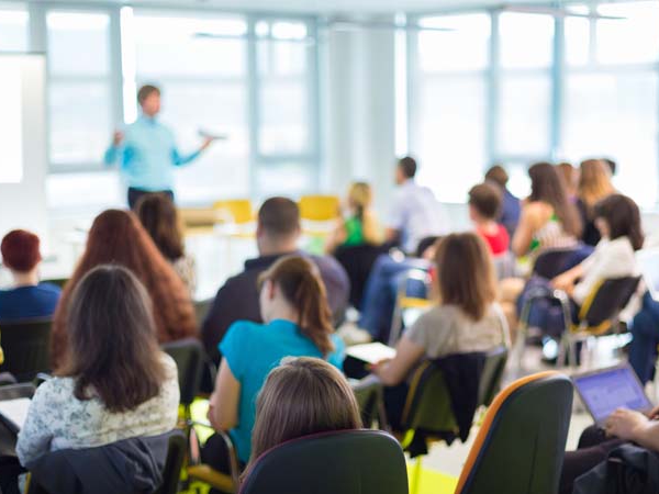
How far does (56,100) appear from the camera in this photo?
10027 mm

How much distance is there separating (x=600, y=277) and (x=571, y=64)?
534 cm

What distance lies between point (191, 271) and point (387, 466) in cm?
326

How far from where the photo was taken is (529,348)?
288 inches

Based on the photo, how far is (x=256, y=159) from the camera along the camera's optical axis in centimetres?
1170

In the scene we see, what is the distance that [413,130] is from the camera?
12441 millimetres

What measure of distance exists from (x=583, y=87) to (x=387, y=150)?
2628 mm

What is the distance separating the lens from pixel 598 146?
10621 mm

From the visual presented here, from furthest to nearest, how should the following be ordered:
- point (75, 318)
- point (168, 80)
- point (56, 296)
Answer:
point (168, 80), point (56, 296), point (75, 318)

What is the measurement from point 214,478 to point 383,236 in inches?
165

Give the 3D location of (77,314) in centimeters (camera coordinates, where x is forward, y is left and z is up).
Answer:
(292, 72, -19)

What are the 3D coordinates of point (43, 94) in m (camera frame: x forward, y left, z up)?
(8.20, 2.29, 1.22)

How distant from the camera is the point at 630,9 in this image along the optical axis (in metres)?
10.1

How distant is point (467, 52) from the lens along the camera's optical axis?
11.7m

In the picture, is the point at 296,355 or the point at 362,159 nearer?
the point at 296,355

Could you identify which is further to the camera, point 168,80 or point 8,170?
point 168,80

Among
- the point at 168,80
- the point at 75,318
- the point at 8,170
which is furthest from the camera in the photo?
the point at 168,80

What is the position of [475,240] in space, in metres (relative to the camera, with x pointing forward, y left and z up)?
(4.14, -0.59, 0.02)

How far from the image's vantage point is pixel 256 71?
37.9ft

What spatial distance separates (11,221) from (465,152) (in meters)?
5.64

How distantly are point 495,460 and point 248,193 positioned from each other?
927cm

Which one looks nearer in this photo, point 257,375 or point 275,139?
point 257,375

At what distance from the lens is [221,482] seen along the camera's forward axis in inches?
136
